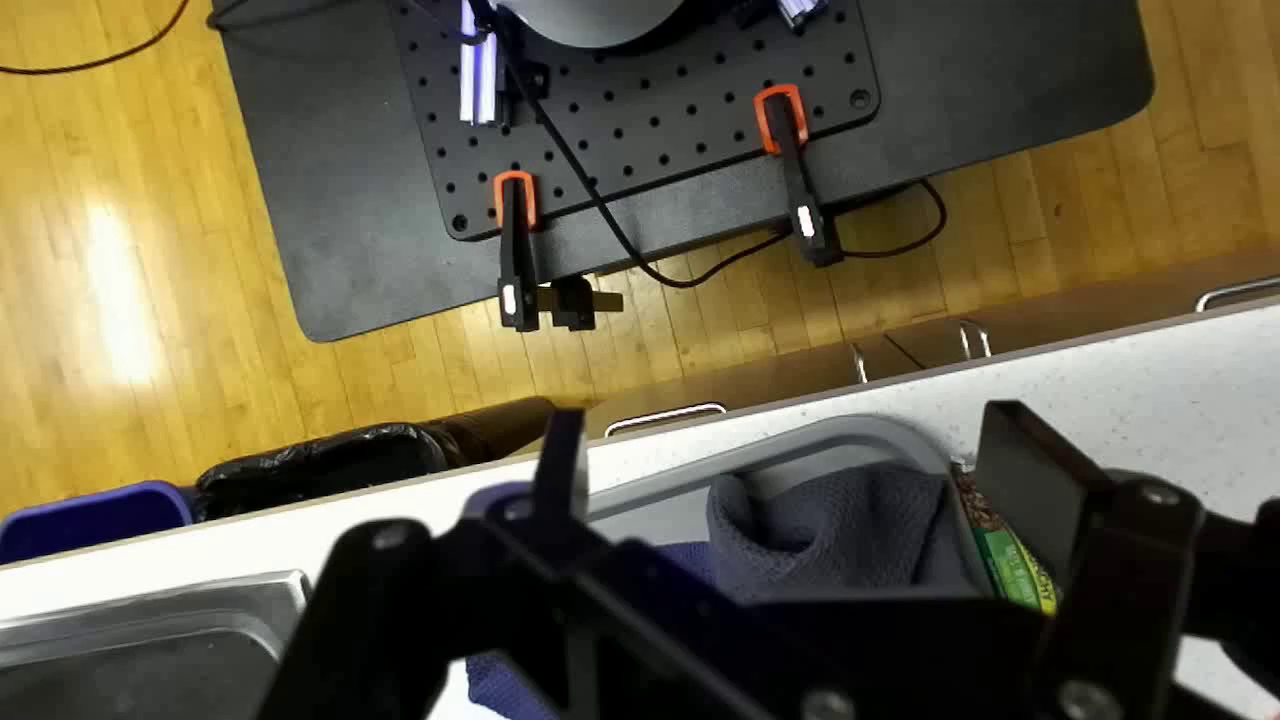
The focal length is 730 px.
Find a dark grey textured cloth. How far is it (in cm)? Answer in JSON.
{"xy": [837, 536], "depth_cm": 36.6}
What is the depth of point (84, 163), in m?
1.604
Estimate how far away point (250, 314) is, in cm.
154.8
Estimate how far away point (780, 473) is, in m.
0.450
